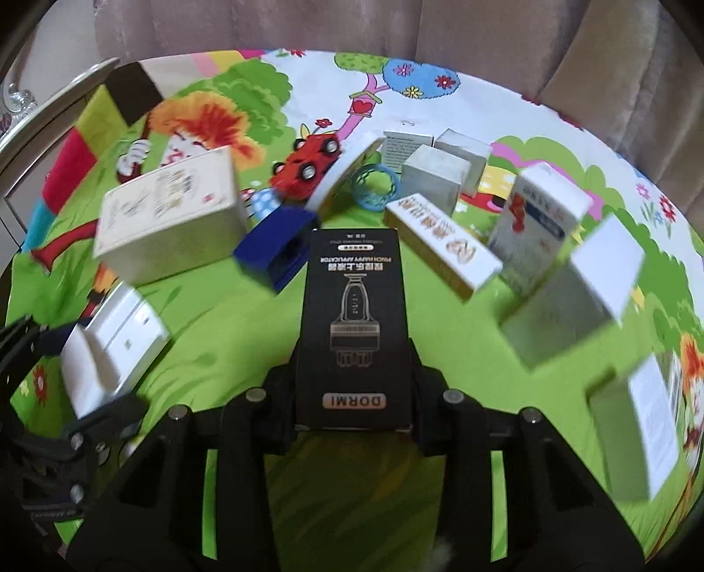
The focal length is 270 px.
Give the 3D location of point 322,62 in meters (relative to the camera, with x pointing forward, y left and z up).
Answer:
(0.293, 0.047, 0.298)

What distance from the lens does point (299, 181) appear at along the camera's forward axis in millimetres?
166

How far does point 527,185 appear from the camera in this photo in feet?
0.360

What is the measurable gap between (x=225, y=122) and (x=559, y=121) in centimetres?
38.1

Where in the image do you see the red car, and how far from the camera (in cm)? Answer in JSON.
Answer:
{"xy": [308, 167], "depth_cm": 16.9}

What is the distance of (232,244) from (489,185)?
21.7cm

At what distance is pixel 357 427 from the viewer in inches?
2.87

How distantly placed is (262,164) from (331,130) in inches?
3.53

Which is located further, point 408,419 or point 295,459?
point 295,459

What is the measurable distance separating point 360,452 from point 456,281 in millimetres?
101

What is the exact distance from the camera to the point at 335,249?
11.1 centimetres

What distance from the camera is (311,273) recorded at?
10.5cm

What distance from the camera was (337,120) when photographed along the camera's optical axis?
0.271 metres

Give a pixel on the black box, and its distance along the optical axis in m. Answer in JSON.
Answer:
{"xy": [354, 326], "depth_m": 0.091}

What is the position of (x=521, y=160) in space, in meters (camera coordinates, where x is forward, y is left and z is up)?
(0.234, -0.179, 0.123)

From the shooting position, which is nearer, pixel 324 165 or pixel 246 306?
pixel 246 306

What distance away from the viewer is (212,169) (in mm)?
129

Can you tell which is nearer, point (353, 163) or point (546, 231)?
point (546, 231)

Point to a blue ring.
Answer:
(374, 187)

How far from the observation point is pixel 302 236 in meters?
0.147
